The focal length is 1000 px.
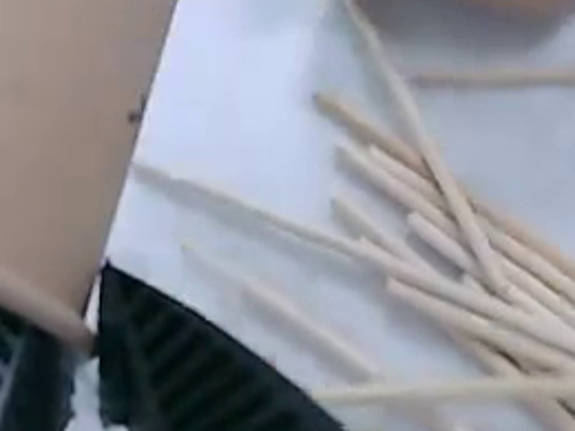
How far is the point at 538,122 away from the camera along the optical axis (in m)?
0.331

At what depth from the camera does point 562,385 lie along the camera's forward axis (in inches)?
11.64

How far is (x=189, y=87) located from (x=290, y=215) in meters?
0.067

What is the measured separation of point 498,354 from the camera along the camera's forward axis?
1.003 ft

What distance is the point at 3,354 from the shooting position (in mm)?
139

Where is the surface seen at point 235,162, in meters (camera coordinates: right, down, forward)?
(-0.018, -0.018, 0.351)

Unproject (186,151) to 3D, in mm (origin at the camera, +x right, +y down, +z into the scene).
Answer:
(-36, -23, 358)

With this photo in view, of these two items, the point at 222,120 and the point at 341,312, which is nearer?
the point at 341,312

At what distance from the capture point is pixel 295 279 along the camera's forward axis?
32.9 cm

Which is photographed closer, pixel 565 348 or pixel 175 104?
pixel 565 348

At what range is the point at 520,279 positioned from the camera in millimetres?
312

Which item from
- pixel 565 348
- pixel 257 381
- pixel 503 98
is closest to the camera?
pixel 257 381

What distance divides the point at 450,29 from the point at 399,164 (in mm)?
53

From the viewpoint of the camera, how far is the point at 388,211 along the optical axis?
330 mm

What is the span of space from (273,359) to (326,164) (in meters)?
0.068

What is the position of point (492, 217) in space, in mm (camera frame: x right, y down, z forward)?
(62, 0, 321)

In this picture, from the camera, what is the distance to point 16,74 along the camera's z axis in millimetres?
138

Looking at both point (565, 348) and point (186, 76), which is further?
point (186, 76)

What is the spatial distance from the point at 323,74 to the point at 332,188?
0.045 meters

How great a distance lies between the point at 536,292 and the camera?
0.309 meters

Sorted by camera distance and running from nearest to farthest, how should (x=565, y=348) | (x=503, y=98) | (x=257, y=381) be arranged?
1. (x=257, y=381)
2. (x=565, y=348)
3. (x=503, y=98)

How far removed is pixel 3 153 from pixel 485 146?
0.220 metres
